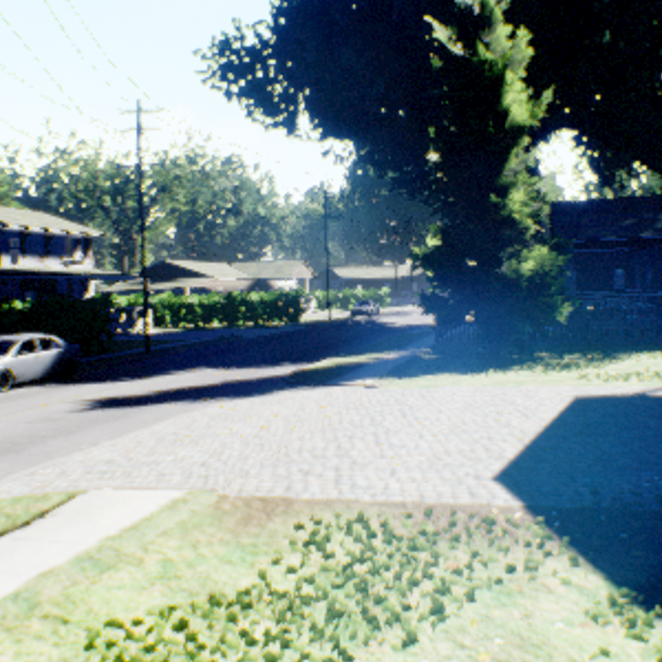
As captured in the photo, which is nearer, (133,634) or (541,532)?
(133,634)

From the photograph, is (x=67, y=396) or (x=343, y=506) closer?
(x=343, y=506)

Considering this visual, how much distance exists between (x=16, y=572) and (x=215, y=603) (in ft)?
7.11

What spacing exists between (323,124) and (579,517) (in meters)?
44.0

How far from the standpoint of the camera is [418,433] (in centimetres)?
1303

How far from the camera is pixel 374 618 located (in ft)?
19.2

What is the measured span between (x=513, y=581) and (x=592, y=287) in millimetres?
56075

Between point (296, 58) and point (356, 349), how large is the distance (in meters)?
28.6

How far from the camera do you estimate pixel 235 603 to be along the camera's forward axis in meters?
6.32

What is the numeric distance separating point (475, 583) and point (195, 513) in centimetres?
395

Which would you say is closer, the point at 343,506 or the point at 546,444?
the point at 343,506

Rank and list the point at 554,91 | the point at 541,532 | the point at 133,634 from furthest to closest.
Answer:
the point at 554,91 → the point at 541,532 → the point at 133,634

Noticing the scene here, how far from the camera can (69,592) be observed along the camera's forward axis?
6.81 metres

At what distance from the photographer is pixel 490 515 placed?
26.9ft

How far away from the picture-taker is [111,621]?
6.06 metres

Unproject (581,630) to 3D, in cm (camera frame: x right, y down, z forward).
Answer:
(197, 232, 558)

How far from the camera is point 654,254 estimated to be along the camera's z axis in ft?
126

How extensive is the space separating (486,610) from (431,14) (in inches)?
1771

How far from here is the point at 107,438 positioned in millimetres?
13933

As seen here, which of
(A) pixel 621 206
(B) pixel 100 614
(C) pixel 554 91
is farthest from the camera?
(C) pixel 554 91

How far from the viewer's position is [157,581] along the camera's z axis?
6.94 meters

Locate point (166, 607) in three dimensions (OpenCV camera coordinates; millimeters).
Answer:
(-1399, 2372, 6363)

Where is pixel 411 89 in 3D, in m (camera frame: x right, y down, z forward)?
(5.36, -15.87, 45.00)
